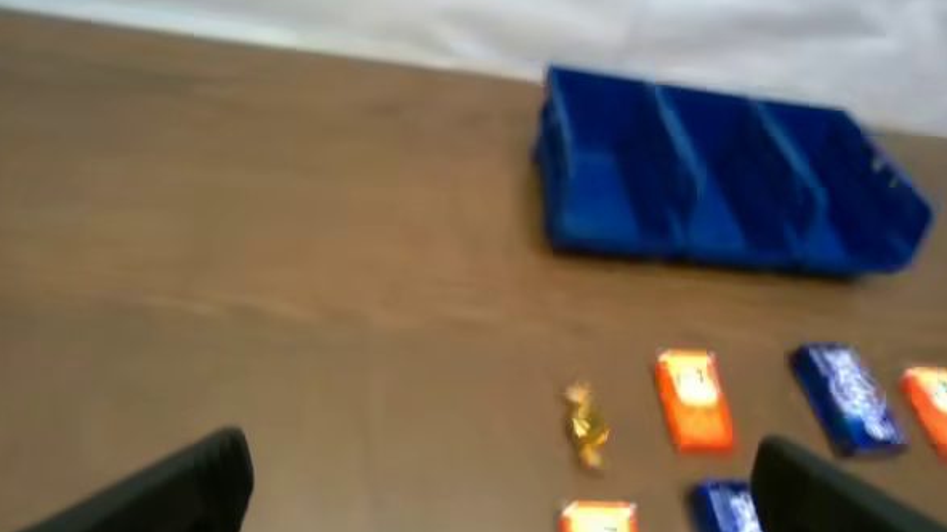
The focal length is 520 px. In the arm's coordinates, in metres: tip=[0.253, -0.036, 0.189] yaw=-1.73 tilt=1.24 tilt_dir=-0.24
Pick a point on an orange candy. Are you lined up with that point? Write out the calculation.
Orange candy: pixel (696, 406)
Where the gripper would land if lowered vertically: below the image
Gap right in the image ≈ 0.163 m
Gap up in the image ≈ 0.134 m
Image right, in the arm's axes = (cos(yaw), sin(yaw)) = (cos(-1.73), sin(-1.73)) = (-0.159, -0.987)
Image up, in the arm's axes = (-sin(yaw), cos(yaw)) = (0.987, -0.159)
Move = gap right * image right + gap up * image up = 0.163 * (-0.159, -0.987) + 0.134 * (0.987, -0.159) = (0.106, -0.182) m
Target = tip + move = (0.253, -0.036) + (0.106, -0.182) = (0.359, -0.218) m
Distance to move = sqrt(0.106^2 + (-0.182)^2) = 0.211 m
Lined up (within 0.02 m)? 0.211 >= 0.02, so no
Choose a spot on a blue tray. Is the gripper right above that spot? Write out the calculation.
Blue tray: pixel (696, 175)
Where the gripper would land if lowered vertically: below the image
Gap right in the image ≈ 0.155 m
Gap up in the image ≈ 0.273 m
Image right, in the arm's axes = (cos(yaw), sin(yaw)) = (cos(-1.73), sin(-1.73)) = (-0.159, -0.987)
Image up, in the arm's axes = (-sin(yaw), cos(yaw)) = (0.987, -0.159)
Move = gap right * image right + gap up * image up = 0.155 * (-0.159, -0.987) + 0.273 * (0.987, -0.159) = (0.245, -0.196) m
Target = tip + move = (0.253, -0.036) + (0.245, -0.196) = (0.498, -0.232) m
Distance to move = sqrt(0.245^2 + (-0.196)^2) = 0.314 m
Lined up (within 0.02 m)? 0.314 >= 0.02, so no
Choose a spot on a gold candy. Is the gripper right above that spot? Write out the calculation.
Gold candy: pixel (588, 428)
Where the gripper would land if lowered vertically: below the image
Gap right in the image ≈ 0.089 m
Gap up in the image ≈ 0.109 m
Image right, in the arm's axes = (cos(yaw), sin(yaw)) = (cos(-1.73), sin(-1.73)) = (-0.159, -0.987)
Image up, in the arm's axes = (-sin(yaw), cos(yaw)) = (0.987, -0.159)
Move = gap right * image right + gap up * image up = 0.089 * (-0.159, -0.987) + 0.109 * (0.987, -0.159) = (0.093, -0.105) m
Target = tip + move = (0.253, -0.036) + (0.093, -0.105) = (0.346, -0.141) m
Distance to move = sqrt(0.093^2 + (-0.105)^2) = 0.140 m
Lined up (within 0.02 m)? 0.140 >= 0.02, so no
